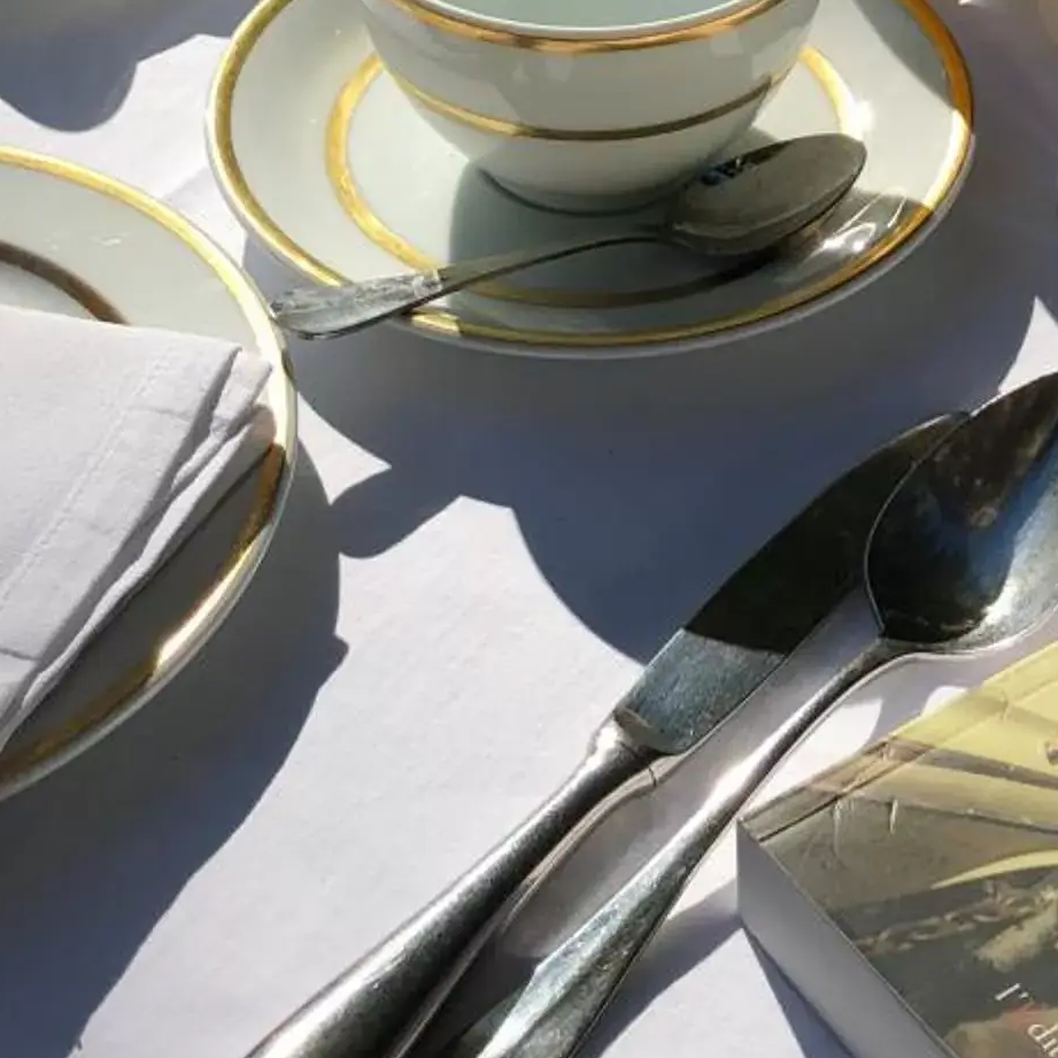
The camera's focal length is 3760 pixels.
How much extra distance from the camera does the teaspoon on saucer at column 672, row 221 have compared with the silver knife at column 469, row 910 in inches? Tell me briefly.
By about 5 inches.
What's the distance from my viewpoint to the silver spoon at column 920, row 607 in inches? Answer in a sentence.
The silver spoon at column 920, row 607 sits about 27 inches away.
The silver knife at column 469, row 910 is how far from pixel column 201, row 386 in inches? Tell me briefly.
5 inches
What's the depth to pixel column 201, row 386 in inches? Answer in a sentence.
Pixel column 201, row 386 sits about 28 inches away.
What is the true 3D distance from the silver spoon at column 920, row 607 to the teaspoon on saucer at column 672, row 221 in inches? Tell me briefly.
4 inches or so.
